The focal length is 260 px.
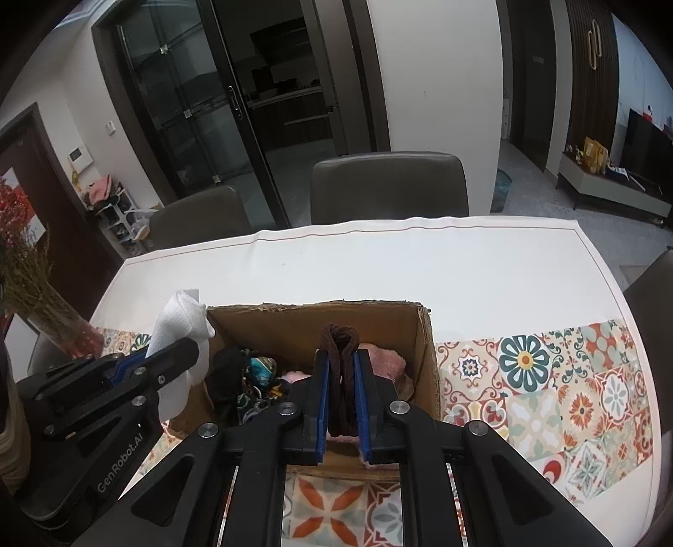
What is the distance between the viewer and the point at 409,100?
3.077 feet

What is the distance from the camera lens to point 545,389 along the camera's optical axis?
0.264 m

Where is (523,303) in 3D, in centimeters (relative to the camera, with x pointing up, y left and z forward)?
(-2.3, -30.7, 35.9)

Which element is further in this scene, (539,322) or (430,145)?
(430,145)

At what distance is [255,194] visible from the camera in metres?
1.570

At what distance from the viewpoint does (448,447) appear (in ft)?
0.205

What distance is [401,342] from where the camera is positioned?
273 millimetres

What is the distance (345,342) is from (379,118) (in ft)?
4.121

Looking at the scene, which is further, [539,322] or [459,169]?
[459,169]

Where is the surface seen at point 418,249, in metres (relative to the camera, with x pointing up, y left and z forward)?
(0.078, -0.151, 0.480)

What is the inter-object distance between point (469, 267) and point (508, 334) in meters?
0.146

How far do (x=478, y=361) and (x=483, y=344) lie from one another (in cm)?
2.9

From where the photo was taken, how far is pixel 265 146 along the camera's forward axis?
3038 mm

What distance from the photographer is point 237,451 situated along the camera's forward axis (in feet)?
0.203

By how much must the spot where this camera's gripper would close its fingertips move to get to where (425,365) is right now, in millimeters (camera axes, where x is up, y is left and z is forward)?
(-33, -77, 95)

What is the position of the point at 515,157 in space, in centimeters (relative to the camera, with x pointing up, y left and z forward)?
(151.9, -199.7, 218.2)

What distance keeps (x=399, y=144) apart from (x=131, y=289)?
4.262 feet

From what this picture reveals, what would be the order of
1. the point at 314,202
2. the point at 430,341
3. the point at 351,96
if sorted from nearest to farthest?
the point at 430,341 → the point at 314,202 → the point at 351,96

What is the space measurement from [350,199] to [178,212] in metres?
0.502

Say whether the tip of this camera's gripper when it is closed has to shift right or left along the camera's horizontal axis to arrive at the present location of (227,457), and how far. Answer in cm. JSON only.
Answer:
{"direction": "left", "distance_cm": 3.5}

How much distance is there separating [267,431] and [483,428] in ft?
0.214

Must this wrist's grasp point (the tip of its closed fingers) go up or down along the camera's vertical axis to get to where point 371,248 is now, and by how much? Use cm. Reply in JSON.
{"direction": "up", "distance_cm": 11.7}

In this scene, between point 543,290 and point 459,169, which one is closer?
point 543,290

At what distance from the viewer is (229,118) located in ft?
3.791

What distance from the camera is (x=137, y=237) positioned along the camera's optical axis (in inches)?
55.77

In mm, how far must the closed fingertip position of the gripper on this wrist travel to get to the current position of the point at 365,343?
154

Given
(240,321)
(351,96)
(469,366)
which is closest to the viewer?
(240,321)
